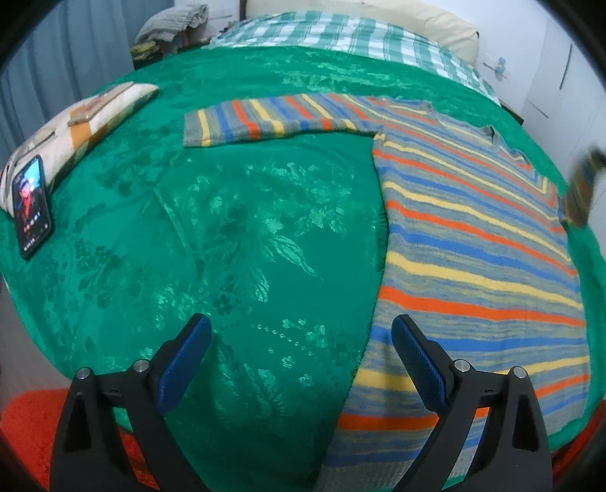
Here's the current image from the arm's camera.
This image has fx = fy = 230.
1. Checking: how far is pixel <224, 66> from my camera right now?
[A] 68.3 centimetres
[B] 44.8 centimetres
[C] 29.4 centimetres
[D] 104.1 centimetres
B
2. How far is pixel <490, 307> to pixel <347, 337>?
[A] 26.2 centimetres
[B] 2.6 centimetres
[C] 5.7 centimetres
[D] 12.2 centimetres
D
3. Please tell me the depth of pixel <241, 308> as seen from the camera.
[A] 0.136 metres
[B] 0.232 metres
A
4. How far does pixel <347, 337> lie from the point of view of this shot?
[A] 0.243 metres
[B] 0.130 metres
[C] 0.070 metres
B
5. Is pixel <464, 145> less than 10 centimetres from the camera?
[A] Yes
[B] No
B
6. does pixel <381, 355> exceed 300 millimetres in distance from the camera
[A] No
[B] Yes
A
